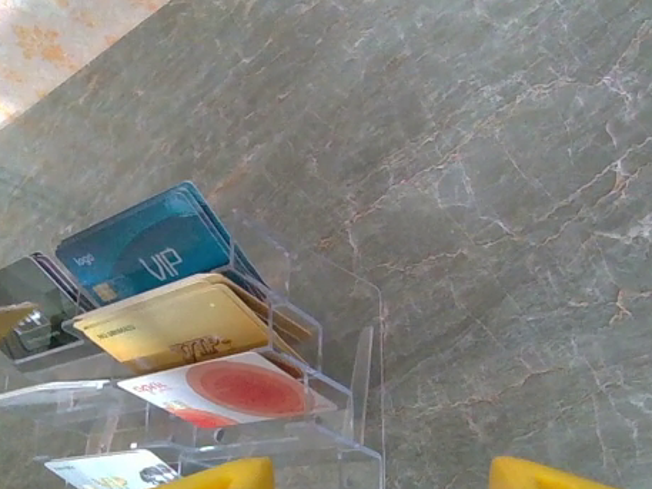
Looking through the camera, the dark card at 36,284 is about 27.0 cm away.
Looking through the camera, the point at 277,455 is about 27.8 cm away.
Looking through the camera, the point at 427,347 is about 24.9 cm away.
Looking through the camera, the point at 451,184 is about 27.4 cm away.
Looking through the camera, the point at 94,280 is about 25.4 cm away.
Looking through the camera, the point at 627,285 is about 20.3 cm away.
